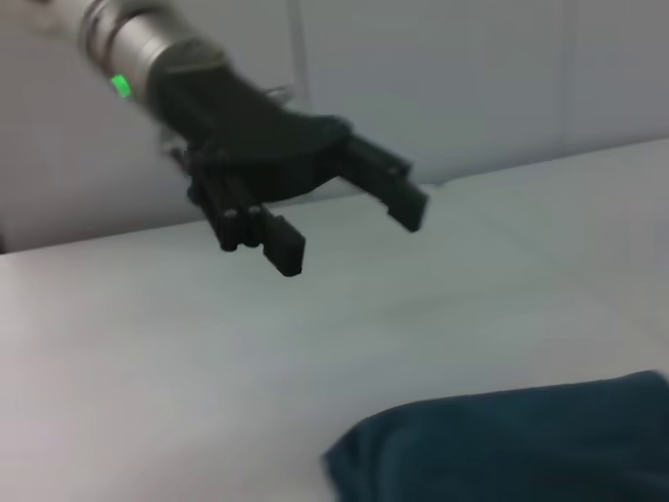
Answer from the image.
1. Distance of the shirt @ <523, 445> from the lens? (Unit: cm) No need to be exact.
44 centimeters
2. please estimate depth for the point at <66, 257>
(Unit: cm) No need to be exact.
74 centimeters
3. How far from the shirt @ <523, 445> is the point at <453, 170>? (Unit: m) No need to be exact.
0.56 meters
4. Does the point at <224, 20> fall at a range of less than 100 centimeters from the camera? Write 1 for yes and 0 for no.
1
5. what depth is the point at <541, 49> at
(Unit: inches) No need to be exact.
35 inches
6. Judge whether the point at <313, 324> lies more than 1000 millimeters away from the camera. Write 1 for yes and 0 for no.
0
